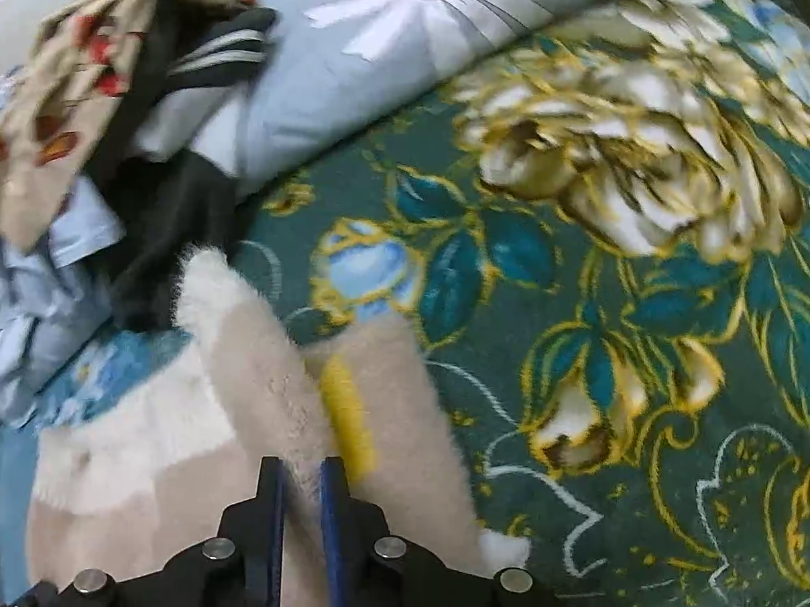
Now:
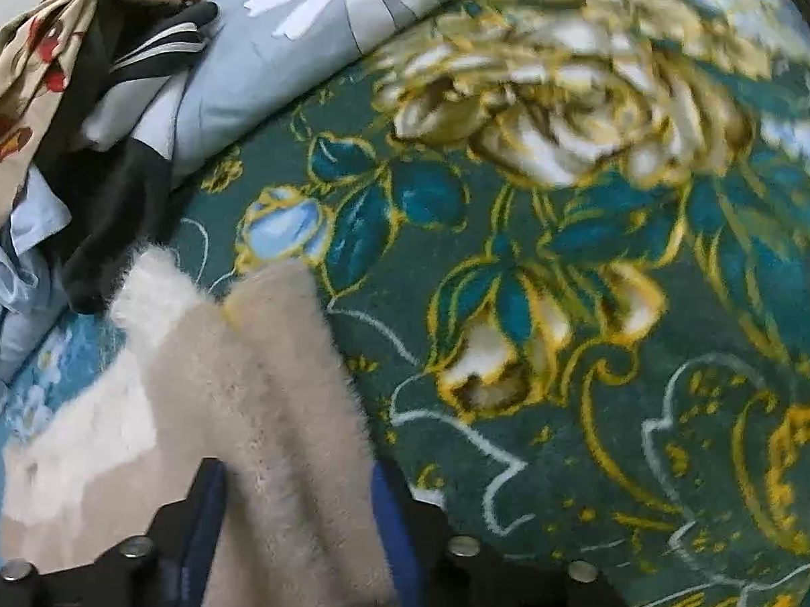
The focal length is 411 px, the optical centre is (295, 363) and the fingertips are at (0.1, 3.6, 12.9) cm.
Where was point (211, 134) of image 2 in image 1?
[281, 155]
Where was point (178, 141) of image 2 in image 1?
[244, 160]
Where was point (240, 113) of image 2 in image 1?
[312, 135]
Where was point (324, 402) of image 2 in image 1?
[424, 450]
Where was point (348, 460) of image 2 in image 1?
[446, 504]
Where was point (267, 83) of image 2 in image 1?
[342, 105]
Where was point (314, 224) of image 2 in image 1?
[403, 266]
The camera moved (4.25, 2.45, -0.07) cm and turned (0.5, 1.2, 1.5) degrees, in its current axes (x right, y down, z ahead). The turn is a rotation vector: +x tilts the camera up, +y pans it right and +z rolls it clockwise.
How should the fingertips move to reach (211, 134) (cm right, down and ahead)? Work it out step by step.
Same point in image 1: (281, 155)
Lens distortion: too large to triangulate
Depth ≈ 27.4 cm
Right of the camera ≈ -6.4 cm
Down from the camera ≈ -17.5 cm
From the fingertips = (right, down, depth) - fingertips = (-6.4, -17.5, 27.4) - (0.1, 3.6, 12.9) = (-6.5, -21.1, 14.5) cm
Would closing now pinch that exact spot? no
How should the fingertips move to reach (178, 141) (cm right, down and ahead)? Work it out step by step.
Same point in image 1: (244, 160)
Lens distortion: too large to triangulate
Depth ≈ 27.4 cm
Right of the camera ≈ -9.1 cm
Down from the camera ≈ -17.1 cm
From the fingertips = (right, down, depth) - fingertips = (-9.1, -17.1, 27.4) - (0.1, 3.6, 12.9) = (-9.2, -20.7, 14.5) cm
Would closing now pinch that exact spot? no
